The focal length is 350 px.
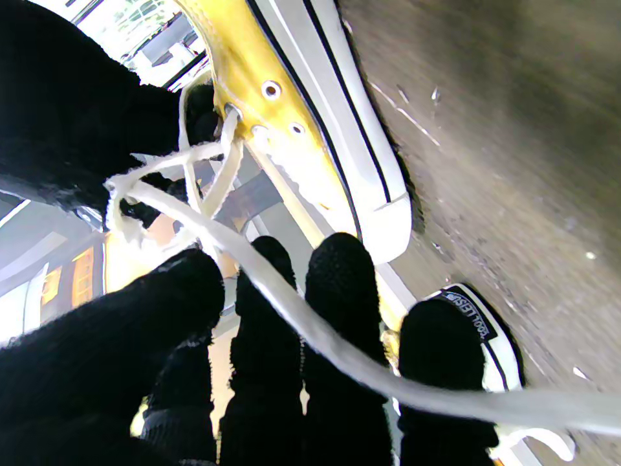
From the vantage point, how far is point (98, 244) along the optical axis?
83.6 cm

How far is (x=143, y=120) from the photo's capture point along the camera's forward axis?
0.660ft

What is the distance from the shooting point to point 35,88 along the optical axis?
0.553 feet

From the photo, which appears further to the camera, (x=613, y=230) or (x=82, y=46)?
(x=82, y=46)

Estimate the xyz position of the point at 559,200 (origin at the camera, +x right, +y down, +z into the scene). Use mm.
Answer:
(70, -9, 108)

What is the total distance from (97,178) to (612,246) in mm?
213

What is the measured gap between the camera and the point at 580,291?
125mm

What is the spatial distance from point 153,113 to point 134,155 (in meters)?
0.027

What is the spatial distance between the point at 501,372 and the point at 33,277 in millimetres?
1064

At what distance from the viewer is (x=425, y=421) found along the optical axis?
0.081 meters

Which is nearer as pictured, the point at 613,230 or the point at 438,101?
the point at 613,230

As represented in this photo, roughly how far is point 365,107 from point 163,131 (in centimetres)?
11.7

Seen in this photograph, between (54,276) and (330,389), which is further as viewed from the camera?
(54,276)

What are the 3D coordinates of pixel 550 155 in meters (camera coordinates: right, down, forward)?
(0.062, -0.020, 0.100)

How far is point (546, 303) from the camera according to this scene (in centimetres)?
15.2

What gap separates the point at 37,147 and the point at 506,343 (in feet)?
0.907

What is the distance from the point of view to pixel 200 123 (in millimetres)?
200

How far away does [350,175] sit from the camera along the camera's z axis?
0.645 feet

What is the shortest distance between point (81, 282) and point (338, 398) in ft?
2.950

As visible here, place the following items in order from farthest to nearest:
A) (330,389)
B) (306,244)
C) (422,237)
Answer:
(306,244), (422,237), (330,389)

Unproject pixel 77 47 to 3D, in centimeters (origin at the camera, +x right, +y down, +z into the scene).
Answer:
(-12.6, -10.0, 18.2)

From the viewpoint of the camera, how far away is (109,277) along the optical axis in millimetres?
764

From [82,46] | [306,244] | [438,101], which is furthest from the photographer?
[306,244]
